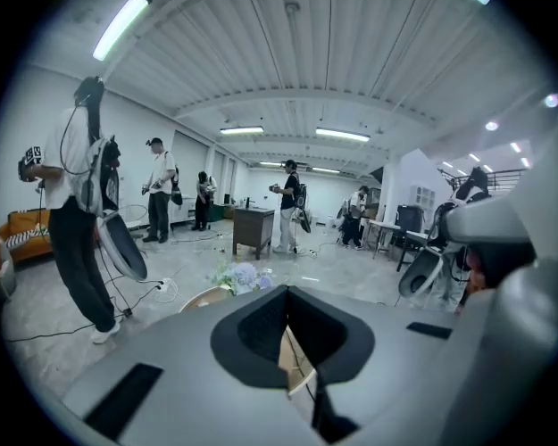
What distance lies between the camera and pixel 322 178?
4904mm

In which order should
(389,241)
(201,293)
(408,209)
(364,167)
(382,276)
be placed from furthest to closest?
(364,167) → (389,241) → (408,209) → (382,276) → (201,293)

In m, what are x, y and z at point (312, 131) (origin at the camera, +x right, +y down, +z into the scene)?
(0.833, -2.343, 2.993)

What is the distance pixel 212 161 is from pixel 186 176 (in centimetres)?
115.1

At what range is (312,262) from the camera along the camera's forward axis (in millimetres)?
2132

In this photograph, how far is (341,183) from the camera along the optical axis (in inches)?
189.15

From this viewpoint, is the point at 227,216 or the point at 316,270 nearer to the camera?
the point at 316,270

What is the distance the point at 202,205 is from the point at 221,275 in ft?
10.193

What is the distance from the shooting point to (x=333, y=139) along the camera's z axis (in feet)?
10.476

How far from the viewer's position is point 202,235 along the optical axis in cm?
260.6

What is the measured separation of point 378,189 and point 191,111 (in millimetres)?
6040

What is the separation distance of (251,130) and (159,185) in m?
2.228

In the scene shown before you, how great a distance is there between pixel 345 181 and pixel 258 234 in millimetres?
4411

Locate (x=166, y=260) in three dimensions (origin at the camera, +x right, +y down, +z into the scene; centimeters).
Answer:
(-146.5, 49.6, 143.9)

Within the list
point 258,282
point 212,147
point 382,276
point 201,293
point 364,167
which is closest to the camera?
point 258,282

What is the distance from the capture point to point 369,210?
3.919 m

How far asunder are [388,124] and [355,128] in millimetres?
732

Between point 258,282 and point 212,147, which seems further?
point 212,147

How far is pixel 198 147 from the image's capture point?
11.448 ft

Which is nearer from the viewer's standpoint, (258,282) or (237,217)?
(258,282)

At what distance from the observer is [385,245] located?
108.56 inches

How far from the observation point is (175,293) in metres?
0.984

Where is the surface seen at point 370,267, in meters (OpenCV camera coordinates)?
(1.649, 0.811, 2.107)
